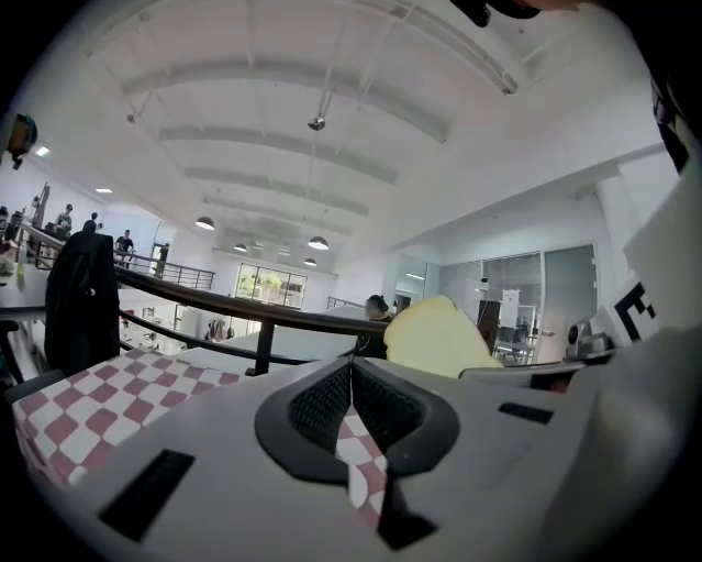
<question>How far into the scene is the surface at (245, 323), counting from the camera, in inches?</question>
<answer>Close to 261.8 inches.</answer>
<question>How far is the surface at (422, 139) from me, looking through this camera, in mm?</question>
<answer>It's 2008 millimetres away.</answer>
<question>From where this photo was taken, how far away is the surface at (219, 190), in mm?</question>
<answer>Maybe 3794 millimetres.</answer>
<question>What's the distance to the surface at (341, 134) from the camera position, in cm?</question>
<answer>Roughly 224.8 centimetres from the viewpoint.</answer>
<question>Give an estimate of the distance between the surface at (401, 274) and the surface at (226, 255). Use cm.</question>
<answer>Estimated: 643.3 centimetres.</answer>
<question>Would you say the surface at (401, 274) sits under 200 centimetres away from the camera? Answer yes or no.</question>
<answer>No</answer>
